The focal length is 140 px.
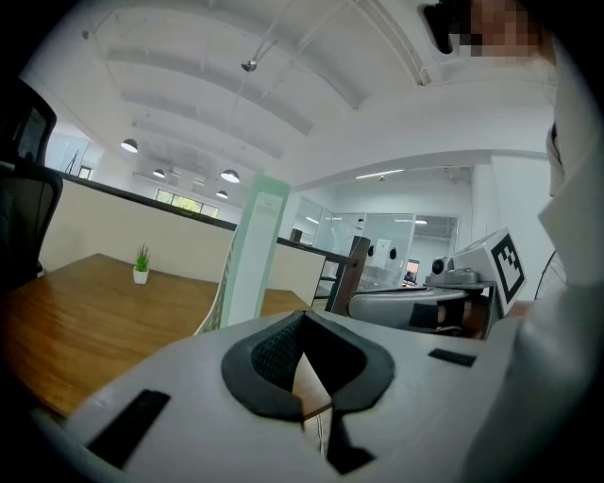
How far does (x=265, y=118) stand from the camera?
2.539 metres

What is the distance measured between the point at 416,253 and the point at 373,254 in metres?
3.701

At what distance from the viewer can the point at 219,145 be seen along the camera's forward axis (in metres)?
3.460

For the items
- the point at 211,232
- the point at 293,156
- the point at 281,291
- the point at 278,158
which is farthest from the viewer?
the point at 278,158

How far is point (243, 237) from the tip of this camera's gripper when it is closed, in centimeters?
9.8

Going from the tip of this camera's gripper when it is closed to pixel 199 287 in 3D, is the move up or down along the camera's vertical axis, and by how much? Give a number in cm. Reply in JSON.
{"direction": "down", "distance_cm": 12.9}

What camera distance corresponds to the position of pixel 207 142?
10.867 ft

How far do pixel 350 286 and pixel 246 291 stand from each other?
1.467 metres

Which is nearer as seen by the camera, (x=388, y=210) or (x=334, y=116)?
(x=334, y=116)

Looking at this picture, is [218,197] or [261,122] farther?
[218,197]

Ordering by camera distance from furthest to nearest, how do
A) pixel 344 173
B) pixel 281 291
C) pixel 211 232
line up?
1. pixel 344 173
2. pixel 281 291
3. pixel 211 232

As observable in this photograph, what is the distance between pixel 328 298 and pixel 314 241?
2.950m

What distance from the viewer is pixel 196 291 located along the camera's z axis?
445 millimetres

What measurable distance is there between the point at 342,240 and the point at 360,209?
0.996 meters

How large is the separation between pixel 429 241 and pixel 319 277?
6.302 meters

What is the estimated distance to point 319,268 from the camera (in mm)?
980

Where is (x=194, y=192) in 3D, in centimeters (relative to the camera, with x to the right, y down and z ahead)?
(-425.9, -194.3, 469.4)

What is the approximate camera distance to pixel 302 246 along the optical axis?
86.6 centimetres

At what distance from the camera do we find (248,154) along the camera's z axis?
3841 mm

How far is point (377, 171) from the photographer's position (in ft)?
5.127

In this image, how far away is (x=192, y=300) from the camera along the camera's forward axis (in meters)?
0.379

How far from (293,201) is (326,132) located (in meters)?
1.708

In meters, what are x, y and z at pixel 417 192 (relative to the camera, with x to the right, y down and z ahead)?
(2.533, -1.082, 2.550)

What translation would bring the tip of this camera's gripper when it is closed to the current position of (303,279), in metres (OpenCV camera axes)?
(-0.003, 0.188, 0.777)

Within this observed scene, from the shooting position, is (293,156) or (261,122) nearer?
(261,122)

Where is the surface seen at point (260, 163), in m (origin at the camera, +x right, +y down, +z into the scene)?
(-1.379, -2.600, 4.280)

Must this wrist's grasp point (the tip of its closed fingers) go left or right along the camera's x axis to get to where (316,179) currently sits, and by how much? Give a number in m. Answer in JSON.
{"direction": "right", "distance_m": 0.221}
